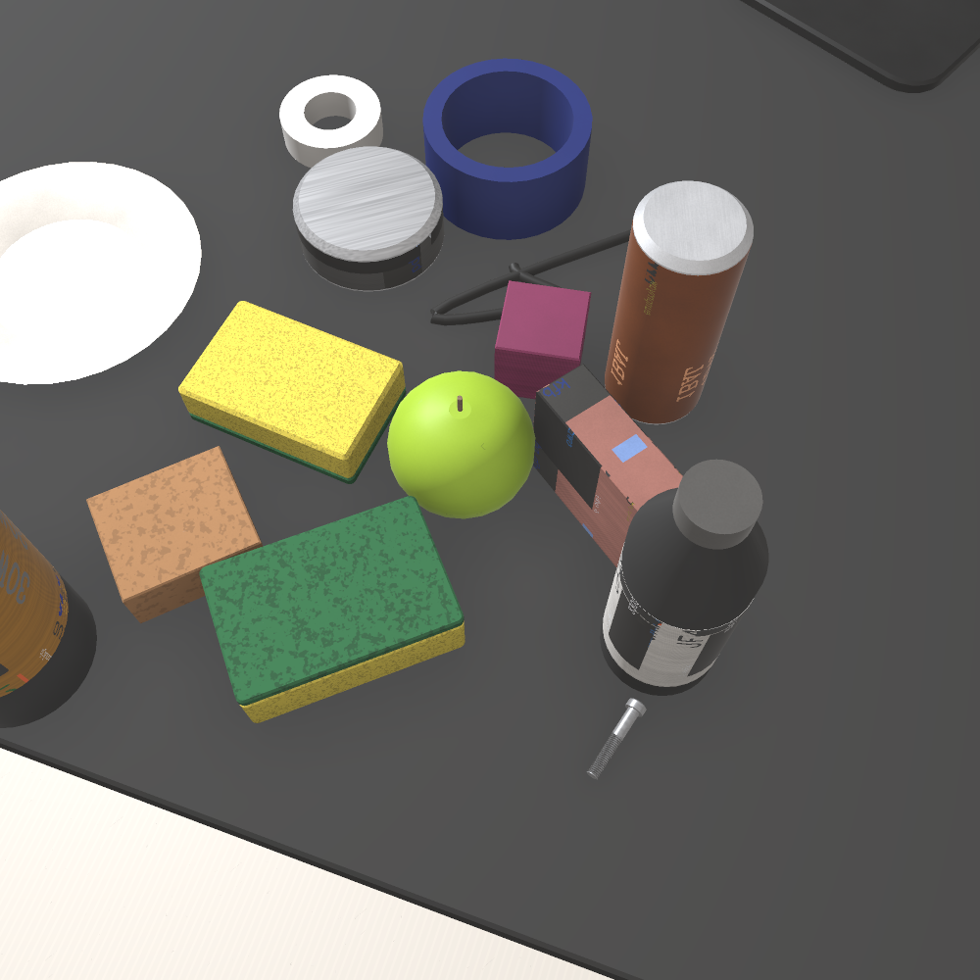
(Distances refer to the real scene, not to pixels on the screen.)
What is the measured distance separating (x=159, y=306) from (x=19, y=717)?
234 mm

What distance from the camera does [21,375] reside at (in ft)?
1.85

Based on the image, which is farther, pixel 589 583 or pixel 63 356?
pixel 63 356

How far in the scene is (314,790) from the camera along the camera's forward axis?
48.0 cm

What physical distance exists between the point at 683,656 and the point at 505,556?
0.12 m

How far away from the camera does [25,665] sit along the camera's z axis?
453mm

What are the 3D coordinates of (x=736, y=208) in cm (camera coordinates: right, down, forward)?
(10.8, -12.4, 46.4)

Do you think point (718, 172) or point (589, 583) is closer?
point (589, 583)

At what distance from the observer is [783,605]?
522mm

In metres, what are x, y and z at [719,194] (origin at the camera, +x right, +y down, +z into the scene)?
(0.102, -0.131, 0.468)

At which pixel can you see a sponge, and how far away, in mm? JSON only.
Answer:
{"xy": [332, 609], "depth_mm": 482}

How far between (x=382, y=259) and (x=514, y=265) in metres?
0.08

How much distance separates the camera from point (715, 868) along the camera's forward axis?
465 millimetres

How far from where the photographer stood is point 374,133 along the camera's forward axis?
647mm

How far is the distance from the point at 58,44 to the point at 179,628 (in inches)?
16.94

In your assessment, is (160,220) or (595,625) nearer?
(595,625)

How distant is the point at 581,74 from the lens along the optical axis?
0.69 meters

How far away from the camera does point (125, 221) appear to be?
624 millimetres
